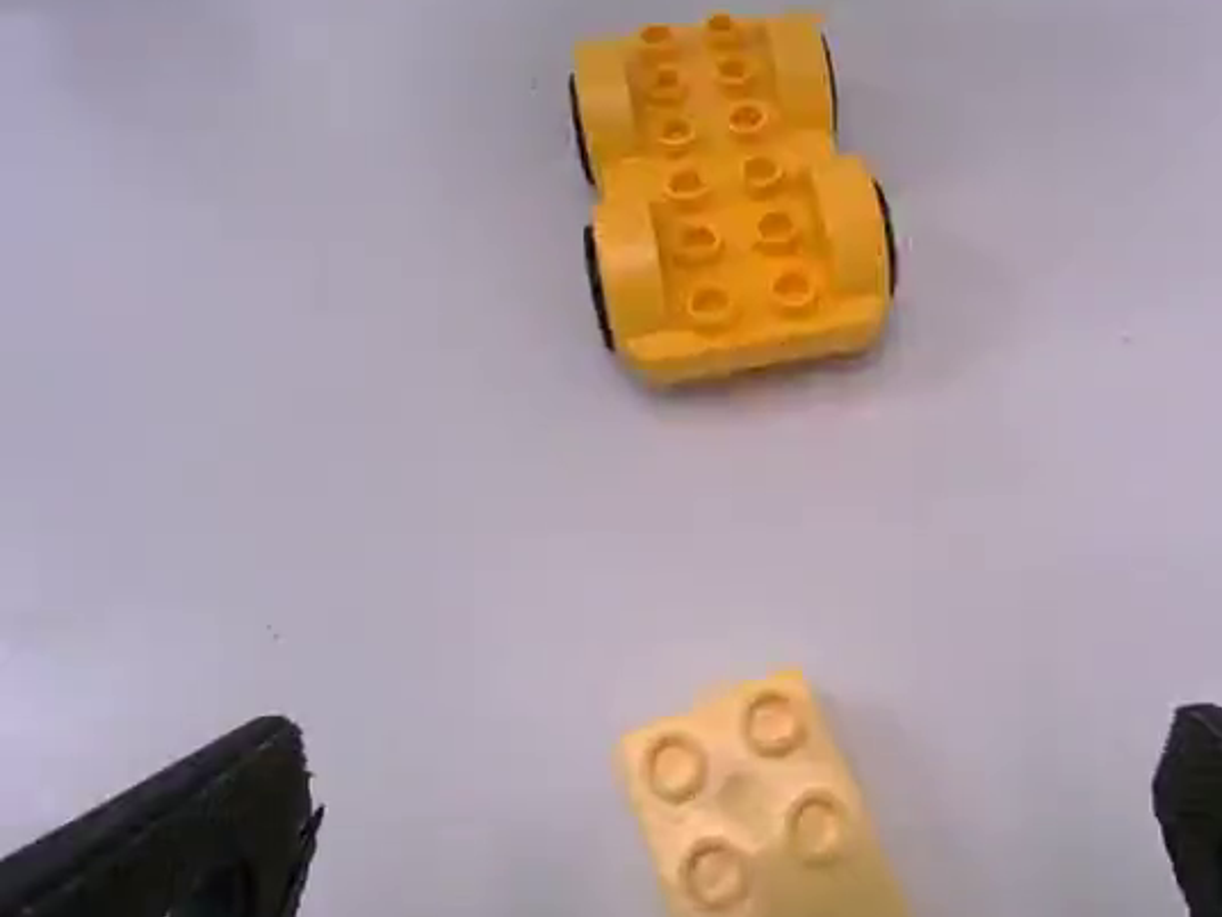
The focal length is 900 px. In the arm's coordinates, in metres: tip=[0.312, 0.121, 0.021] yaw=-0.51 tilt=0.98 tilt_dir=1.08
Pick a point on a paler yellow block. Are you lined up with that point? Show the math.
Paler yellow block: pixel (778, 881)
Where the gripper would land, going straight down: (752, 815)
Gap right in the picture ≈ 0.004 m
Gap up in the picture ≈ -0.008 m
Picture right, in the arm's axes = (cos(yaw), sin(yaw)) = (cos(-0.51), sin(-0.51)) = (0.873, -0.488)
Picture up, in the arm's axes = (-sin(yaw), cos(yaw)) = (0.488, 0.873)
Move = gap right × picture right + gap up × picture up = 0.004 × (0.873, -0.488) + (-0.008) × (0.488, 0.873) = (0.000, -0.009) m
Goal = tip + move = (0.312, 0.121) + (0.000, -0.009) = (0.312, 0.112) m
Distance to move = √(0.000² + (-0.009)²) = 0.009 m
Lined up (within 0.02 m)? 0.009 < 0.02, so yes
